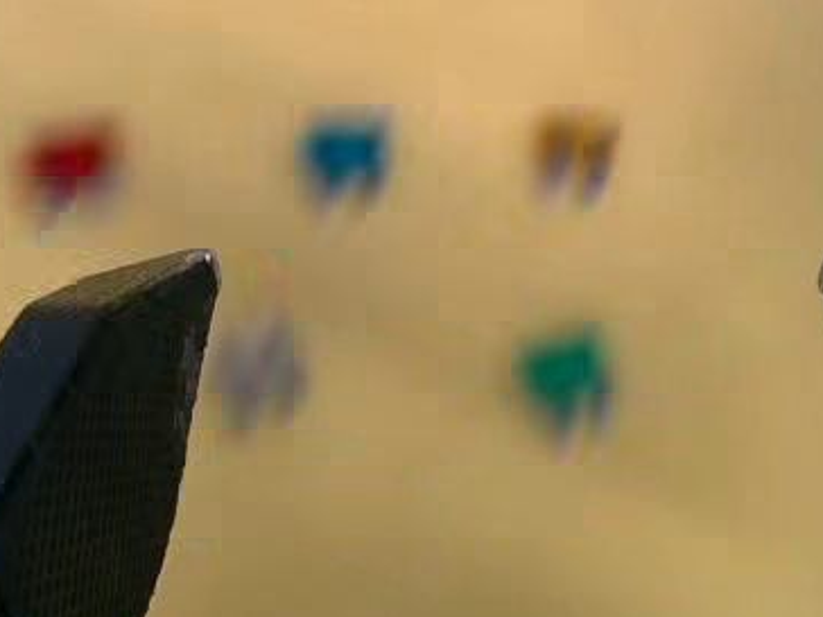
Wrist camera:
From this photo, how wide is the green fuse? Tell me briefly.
Roughly 17 millimeters.

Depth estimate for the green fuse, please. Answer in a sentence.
It's roughly 183 millimeters from the lens.

